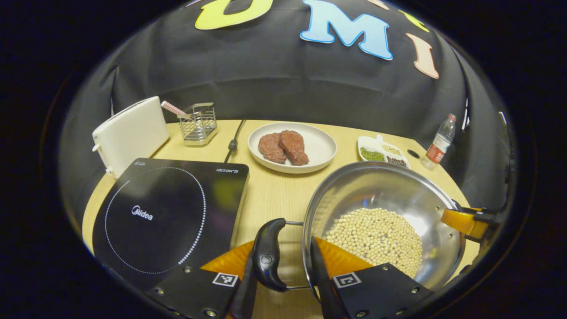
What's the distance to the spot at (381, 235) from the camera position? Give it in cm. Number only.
17.2
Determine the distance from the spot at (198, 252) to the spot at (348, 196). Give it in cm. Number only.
21.8
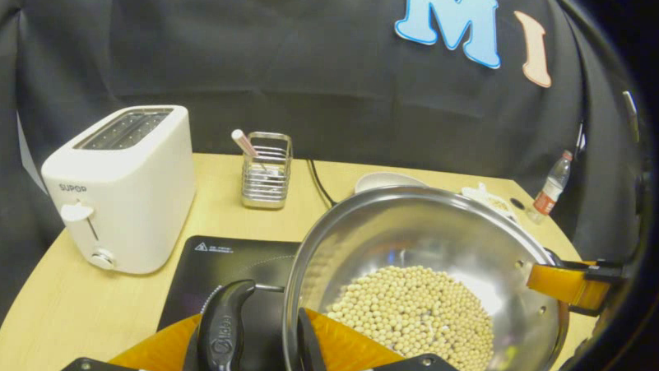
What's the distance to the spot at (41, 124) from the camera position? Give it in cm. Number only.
34.6
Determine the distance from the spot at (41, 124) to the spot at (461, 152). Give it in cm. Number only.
120.1
